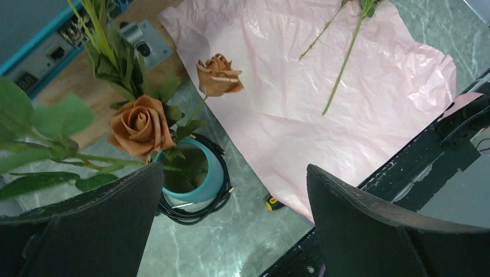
(1) Could you work out the 3D offset from the gripper's fingertips to the big peach rose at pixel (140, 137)? Three numbers please, in cm, along the camera axes: x right, y down, z forward.
Solution: [-7.1, -2.0, 3.4]
(2) Work out the vector from the gripper's fingertips to the vase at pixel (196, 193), giving x, y, z in cm along the camera axes x right, y down, z forward.
Solution: [-5.1, 4.6, 14.7]
